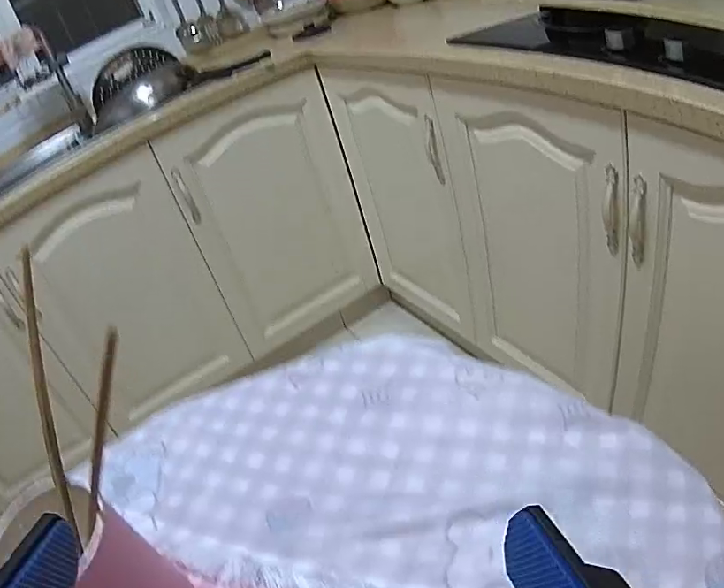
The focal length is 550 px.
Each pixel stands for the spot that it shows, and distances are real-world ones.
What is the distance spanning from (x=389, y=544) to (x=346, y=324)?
1306 millimetres

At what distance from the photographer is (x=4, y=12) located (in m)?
1.261

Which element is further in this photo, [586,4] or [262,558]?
[586,4]

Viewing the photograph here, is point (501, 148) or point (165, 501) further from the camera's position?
point (501, 148)

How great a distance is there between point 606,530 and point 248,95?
115.1cm

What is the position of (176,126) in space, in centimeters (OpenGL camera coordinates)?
(-39.4, 37.8, -111.4)

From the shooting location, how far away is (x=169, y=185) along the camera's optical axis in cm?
115.3

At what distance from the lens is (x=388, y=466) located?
13.68 inches

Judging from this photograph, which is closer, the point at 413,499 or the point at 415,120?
the point at 413,499

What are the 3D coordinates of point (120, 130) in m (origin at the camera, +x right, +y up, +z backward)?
(-0.514, 0.373, -1.081)

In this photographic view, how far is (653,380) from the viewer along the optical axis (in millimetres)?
808

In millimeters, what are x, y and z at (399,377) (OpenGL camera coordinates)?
(28, -62, -409)

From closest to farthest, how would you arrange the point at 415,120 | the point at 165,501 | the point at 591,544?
the point at 591,544
the point at 165,501
the point at 415,120

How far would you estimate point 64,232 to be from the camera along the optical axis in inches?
41.46

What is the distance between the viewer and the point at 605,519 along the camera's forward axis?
10.81 inches

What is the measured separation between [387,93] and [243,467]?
0.886m

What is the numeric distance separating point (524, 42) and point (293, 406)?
2.386 feet

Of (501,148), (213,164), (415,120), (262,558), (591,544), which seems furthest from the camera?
(213,164)

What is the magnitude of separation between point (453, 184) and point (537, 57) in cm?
35.2

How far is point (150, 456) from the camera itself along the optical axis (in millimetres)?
403

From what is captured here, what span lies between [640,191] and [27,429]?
138.9 centimetres

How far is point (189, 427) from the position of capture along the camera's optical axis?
16.60 inches

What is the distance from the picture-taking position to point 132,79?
126.6 centimetres
